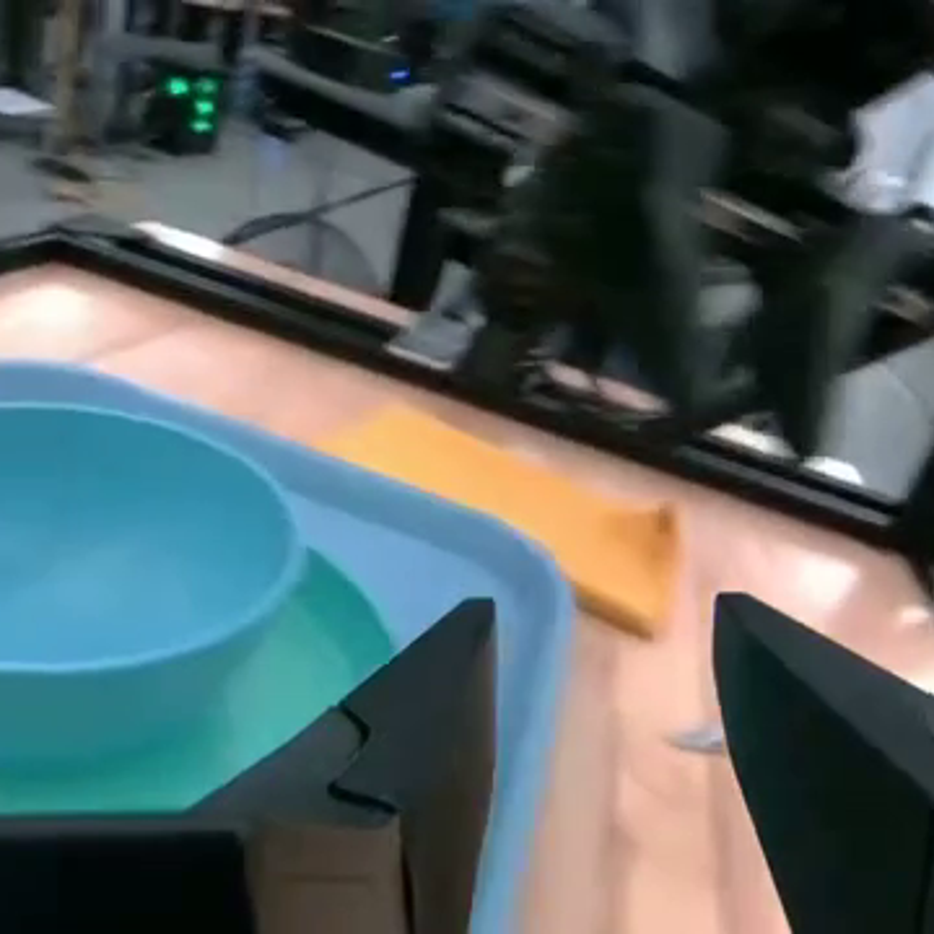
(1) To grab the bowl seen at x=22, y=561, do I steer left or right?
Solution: Left.
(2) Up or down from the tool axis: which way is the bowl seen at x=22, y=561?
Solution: Down.
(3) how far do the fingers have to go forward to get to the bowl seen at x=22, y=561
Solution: Roughly 7.2 inches.
